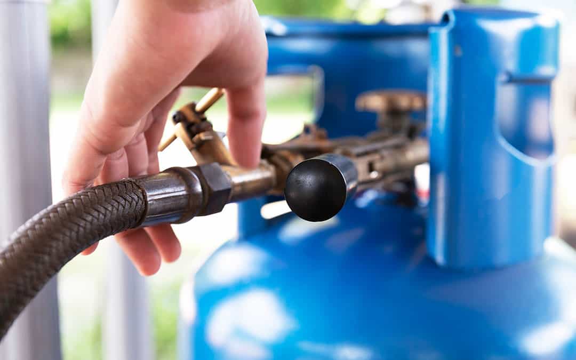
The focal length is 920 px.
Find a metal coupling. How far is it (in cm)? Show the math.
Pixel: (201, 190)
Endpoints: (146, 201), (274, 175)
Size in the image = √((274 - 146)² + (201 - 175)²) = 131 px
Actual size ≈ 7.0 cm
Depth = focal length × actual size / size in the image = 920 × 7.0 / 131 = 49.2 cm
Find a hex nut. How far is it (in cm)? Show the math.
Pixel: (214, 187)
Endpoints: (210, 163), (217, 212)
Size in the image = √((217 - 210)² + (212 - 163)²) = 49 px
Actual size ≈ 2.7 cm
Depth = focal length × actual size / size in the image = 920 × 2.7 / 49 = 50.7 cm
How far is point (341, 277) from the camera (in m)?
0.65
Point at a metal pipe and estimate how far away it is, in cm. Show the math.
Pixel: (250, 181)
Endpoints: (232, 185), (275, 177)
Size in the image = √((275 - 232)² + (185 - 177)²) = 44 px
Actual size ≈ 2.6 cm
Depth = focal length × actual size / size in the image = 920 × 2.6 / 44 = 54.4 cm
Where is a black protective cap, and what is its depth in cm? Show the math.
Pixel: (320, 186)
Endpoints: (290, 208), (353, 164)
Size in the image = √((353 - 290)² + (208 - 164)²) = 77 px
Actual size ≈ 3.6 cm
Depth = focal length × actual size / size in the image = 920 × 3.6 / 77 = 43.0 cm
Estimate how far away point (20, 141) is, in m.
0.53
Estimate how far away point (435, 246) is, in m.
0.65
